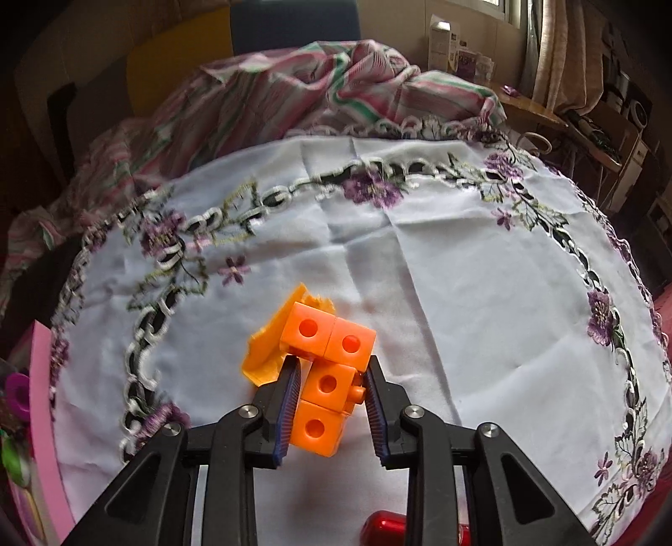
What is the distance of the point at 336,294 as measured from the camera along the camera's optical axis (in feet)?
0.61

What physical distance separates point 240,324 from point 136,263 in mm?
160

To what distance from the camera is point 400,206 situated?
0.23m

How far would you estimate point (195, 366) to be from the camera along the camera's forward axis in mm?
163

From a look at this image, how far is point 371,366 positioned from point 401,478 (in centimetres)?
7.9

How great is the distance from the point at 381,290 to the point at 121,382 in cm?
22.8

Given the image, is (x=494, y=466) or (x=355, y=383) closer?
(x=494, y=466)

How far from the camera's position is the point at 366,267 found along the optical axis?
0.20 m

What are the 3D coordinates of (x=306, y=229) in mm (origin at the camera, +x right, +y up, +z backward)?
(-21, 56, -220)

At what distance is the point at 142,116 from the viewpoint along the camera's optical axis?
50.8cm

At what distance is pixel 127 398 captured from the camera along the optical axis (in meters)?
0.15

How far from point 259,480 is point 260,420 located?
87 mm

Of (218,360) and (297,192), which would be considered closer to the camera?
(218,360)

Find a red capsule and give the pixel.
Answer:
(391,529)

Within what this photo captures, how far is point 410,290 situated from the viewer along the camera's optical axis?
182 mm

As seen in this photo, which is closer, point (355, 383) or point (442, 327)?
point (355, 383)

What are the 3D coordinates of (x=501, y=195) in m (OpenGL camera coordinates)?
(0.199, 0.113, -0.236)

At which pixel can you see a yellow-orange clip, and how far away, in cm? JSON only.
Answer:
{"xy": [269, 353], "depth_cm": 14.9}

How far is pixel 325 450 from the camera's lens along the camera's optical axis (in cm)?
9.3
